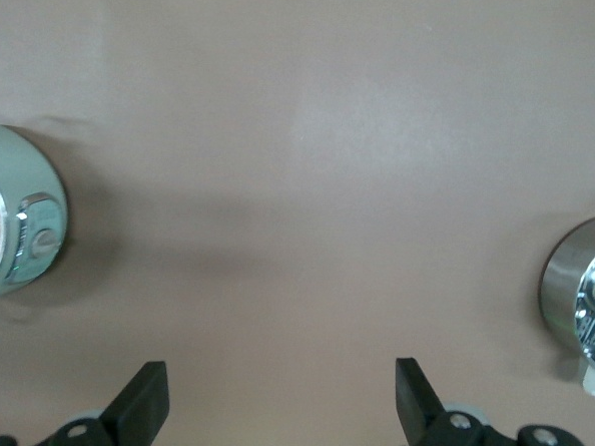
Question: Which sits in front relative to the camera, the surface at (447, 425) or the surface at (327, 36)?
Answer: surface at (447, 425)

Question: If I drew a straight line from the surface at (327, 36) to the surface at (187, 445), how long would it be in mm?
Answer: 680

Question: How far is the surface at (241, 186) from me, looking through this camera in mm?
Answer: 579

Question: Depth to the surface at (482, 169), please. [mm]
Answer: 568

